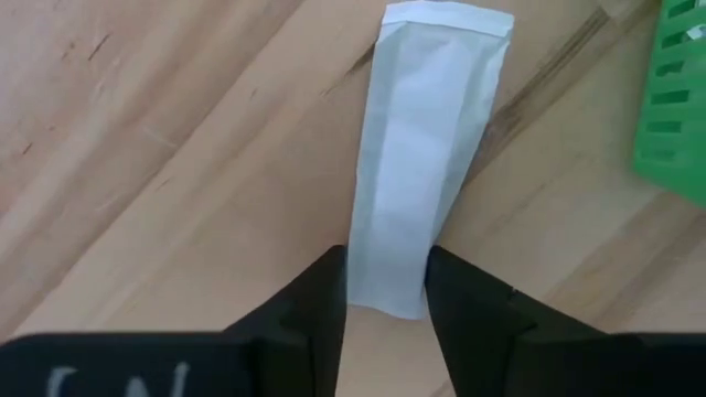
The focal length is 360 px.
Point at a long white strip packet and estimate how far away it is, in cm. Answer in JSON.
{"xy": [425, 154], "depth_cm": 10.0}
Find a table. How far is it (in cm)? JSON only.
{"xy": [166, 143], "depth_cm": 10.1}
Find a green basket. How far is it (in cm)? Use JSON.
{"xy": [673, 110], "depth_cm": 8.6}
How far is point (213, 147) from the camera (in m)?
0.102
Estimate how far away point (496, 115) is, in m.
0.101
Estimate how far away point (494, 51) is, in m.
0.095
